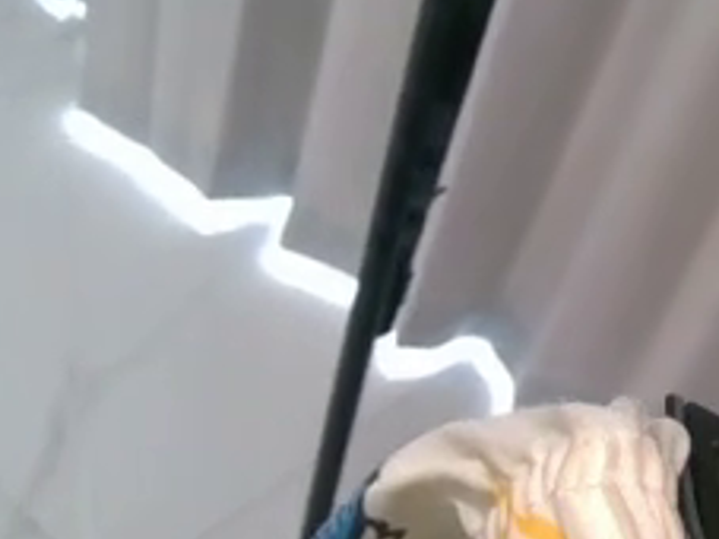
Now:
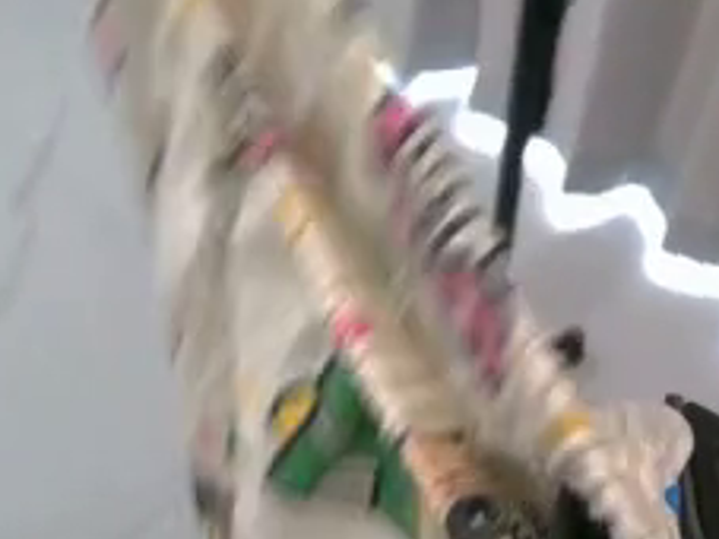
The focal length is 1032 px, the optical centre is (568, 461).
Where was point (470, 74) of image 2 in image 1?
[280, 207]
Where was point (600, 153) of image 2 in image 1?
[433, 309]
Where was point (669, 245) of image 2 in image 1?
[509, 411]
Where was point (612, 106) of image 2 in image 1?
[453, 256]
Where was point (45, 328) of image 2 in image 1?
out of view
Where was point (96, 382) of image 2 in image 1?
out of view
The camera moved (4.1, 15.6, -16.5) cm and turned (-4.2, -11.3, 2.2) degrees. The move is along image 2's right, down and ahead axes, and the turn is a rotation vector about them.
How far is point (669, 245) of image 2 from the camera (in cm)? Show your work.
Same point in image 1: (509, 411)
Lens distortion: small
With the camera's turn undone = (509, 411) rotated by (4.2, 11.3, -2.2) degrees = (710, 332)
Shift in y = 332 - 245 = 87 px
Pixels from centre = 332 - 461 = -129 px
Depth = (focal length · move down - pixels from centre · move ahead) / shift = (1032 · 15.6 - (-129) · (-16.5)) / 87 = (16099.2 - 2128.5) / 87 = 13970.7 / 87 = 160.6 cm
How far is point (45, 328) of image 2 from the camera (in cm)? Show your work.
Same point in image 1: out of view, so can't triangulate
Depth ≈ 132.2 cm
